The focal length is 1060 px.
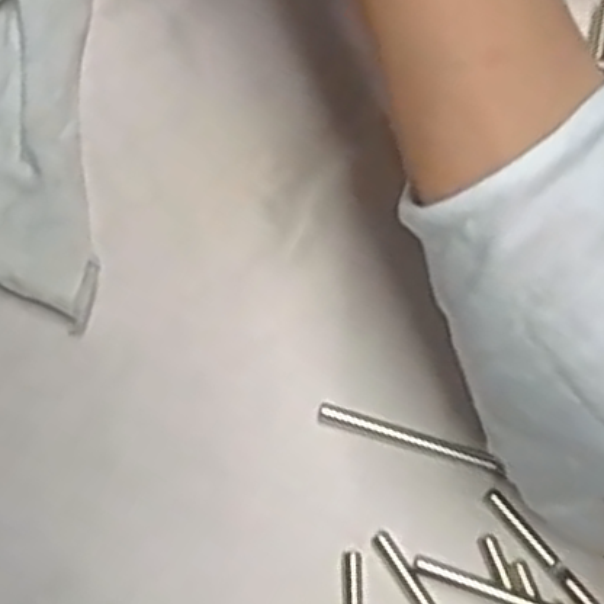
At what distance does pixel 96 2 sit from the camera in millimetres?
318

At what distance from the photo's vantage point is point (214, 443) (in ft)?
0.959

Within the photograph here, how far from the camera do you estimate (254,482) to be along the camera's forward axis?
29.0 cm

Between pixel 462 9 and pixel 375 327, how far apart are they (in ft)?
0.365

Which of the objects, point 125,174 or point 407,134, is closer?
point 407,134

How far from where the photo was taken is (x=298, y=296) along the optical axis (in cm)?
30.6

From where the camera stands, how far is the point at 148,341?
296mm

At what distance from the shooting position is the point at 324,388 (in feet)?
0.981

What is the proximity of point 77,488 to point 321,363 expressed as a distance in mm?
76

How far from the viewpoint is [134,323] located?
29.7 centimetres

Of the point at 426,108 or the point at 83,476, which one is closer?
the point at 426,108

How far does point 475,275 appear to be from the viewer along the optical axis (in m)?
0.224

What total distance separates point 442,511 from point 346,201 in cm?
9.3

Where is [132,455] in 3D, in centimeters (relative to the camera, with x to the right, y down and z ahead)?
(-4.7, 4.2, 29.0)

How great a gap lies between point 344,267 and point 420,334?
29 mm

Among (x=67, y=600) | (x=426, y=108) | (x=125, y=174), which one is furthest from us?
(x=125, y=174)

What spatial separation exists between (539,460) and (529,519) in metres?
0.054

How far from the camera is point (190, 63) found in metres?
0.318

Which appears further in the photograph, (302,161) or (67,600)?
(302,161)

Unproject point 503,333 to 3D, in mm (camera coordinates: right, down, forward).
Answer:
(43, 7, 226)

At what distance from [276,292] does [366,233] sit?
0.032m

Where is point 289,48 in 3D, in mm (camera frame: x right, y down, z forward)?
(-4, -77, 320)

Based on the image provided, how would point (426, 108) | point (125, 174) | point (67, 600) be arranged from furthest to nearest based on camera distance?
point (125, 174) > point (67, 600) > point (426, 108)
